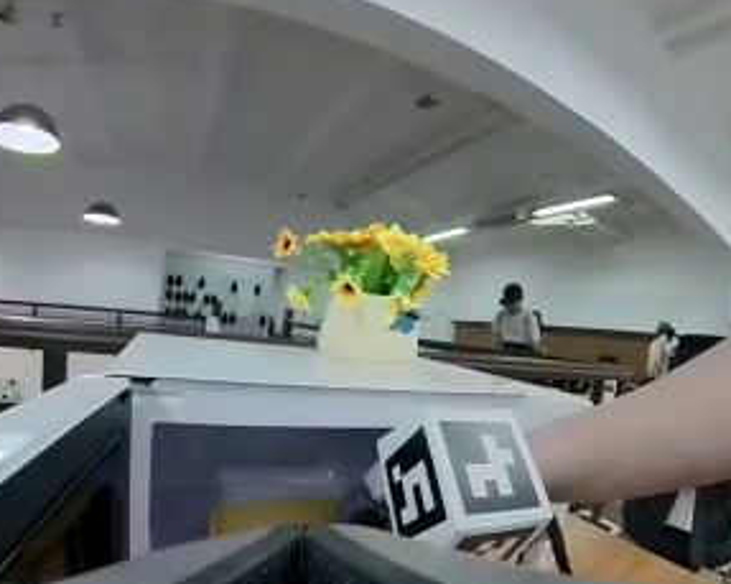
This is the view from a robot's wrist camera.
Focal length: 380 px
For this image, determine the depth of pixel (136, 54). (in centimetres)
About 248.0 centimetres.

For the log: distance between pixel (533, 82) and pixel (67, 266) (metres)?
About 4.966 metres.

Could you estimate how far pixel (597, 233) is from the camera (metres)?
About 4.588 metres.

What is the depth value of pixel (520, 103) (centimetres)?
About 152.2 centimetres.

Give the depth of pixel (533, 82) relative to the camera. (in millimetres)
About 1403 millimetres.

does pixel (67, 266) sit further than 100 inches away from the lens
Yes.

